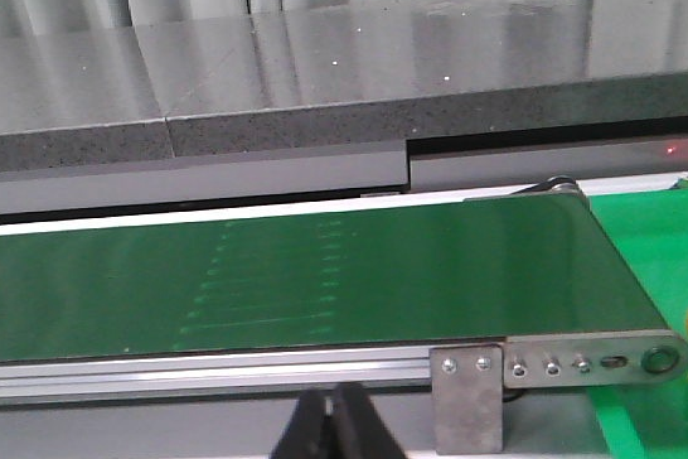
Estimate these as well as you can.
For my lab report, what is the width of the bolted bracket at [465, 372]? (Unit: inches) I'd say 1.3in.
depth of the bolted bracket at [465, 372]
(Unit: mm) 298mm, roughly.
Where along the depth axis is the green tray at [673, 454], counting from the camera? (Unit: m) It's about 0.305m away.
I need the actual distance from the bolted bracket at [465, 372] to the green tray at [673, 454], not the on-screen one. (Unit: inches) It's about 4.3in.
